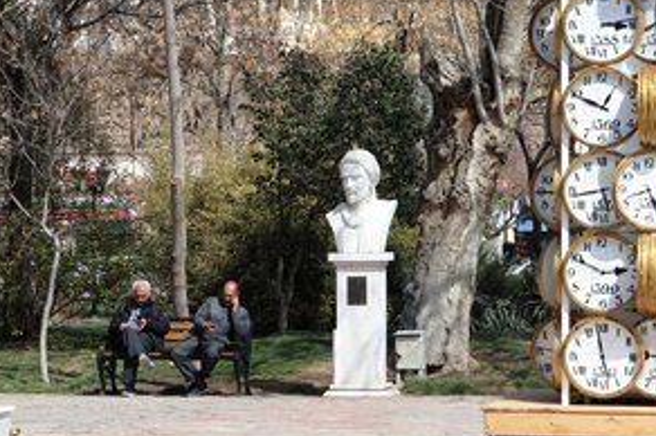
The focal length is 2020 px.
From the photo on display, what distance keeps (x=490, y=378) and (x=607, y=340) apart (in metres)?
10.8

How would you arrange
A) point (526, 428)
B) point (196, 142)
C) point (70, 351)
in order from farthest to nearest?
point (196, 142)
point (70, 351)
point (526, 428)

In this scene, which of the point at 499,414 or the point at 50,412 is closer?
the point at 499,414

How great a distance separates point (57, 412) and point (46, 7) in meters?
11.0

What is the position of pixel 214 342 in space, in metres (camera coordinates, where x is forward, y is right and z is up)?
(23.35, -1.32, -1.45)

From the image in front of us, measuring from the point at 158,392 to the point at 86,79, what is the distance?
7593 mm

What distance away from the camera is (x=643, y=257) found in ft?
43.6

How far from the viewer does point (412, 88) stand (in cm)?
3105

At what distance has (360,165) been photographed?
2421cm

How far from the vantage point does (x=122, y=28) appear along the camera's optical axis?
32518 millimetres

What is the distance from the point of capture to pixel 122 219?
32.0m

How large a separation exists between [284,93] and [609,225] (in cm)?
1822

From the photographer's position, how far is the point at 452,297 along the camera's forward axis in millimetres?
25273

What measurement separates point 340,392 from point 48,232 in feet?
17.2

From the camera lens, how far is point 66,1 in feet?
100

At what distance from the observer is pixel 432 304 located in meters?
25.3

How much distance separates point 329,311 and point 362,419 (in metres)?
12.6

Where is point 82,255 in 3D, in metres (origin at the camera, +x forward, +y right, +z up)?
(31.00, -3.79, -0.57)

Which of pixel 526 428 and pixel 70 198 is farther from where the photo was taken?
pixel 70 198

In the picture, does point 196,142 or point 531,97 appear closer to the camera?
point 531,97

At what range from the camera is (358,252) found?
78.4 feet

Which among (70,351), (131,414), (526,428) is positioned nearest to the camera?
(526,428)

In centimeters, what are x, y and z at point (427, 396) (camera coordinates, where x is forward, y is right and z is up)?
(2299, 113, -203)
